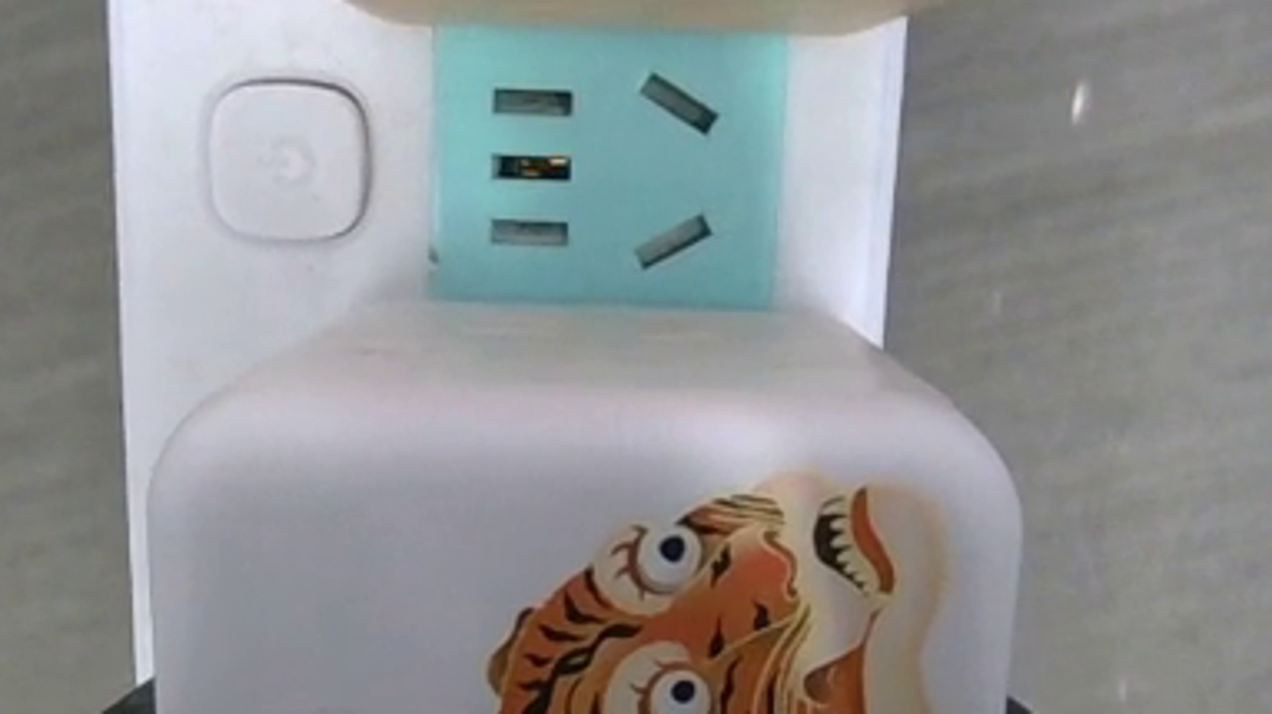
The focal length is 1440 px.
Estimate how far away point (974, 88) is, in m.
0.162
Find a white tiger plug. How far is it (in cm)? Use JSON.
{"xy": [576, 699], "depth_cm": 9.2}
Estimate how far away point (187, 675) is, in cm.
9.4
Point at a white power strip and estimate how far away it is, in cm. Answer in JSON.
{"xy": [164, 270], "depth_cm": 14.0}
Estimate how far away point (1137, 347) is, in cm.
16.9
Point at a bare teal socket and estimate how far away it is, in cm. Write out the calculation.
Pixel: (609, 151)
Edges: (435, 162), (781, 173)
Span in the image = sqrt((781 - 435)^2 + (173 - 162)^2) = 346 px
Real span ≈ 3.2 cm
Depth = focal length * real span / span in the image = 1440 * 3.2 / 346 = 13.3 cm
